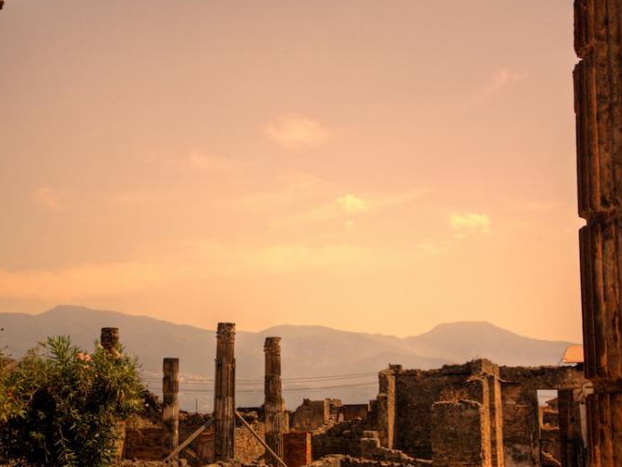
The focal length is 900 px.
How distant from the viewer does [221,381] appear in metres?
27.1

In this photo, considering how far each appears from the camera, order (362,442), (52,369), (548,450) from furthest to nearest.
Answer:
(548,450), (362,442), (52,369)

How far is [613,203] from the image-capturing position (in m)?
5.67

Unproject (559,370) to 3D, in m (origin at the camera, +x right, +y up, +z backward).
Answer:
(7.59, -4.19, -27.73)

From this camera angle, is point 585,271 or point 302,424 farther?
point 302,424

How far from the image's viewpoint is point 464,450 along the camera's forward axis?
1648 cm

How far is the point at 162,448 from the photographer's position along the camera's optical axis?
101 feet

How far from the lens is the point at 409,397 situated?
31.6 meters

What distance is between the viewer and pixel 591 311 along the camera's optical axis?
18.5 ft

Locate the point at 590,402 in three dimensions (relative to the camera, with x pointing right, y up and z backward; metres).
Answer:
(1.75, -1.06, -5.70)

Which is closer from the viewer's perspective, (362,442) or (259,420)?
(362,442)

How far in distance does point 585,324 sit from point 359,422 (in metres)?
26.4

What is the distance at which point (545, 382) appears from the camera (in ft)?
90.0

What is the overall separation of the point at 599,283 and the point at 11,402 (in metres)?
12.5

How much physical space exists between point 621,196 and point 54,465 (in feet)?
42.7

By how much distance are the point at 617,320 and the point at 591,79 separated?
156 centimetres

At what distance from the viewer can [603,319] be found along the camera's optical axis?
18.3 ft

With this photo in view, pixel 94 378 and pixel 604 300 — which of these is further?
pixel 94 378

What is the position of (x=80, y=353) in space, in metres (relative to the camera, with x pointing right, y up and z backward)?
(-4.40, -2.28, -17.04)

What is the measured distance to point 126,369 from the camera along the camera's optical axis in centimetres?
1704

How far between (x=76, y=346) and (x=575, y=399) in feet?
58.5

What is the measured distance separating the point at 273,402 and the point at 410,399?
17.0 feet

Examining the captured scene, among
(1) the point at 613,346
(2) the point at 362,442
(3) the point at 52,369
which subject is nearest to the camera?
(1) the point at 613,346
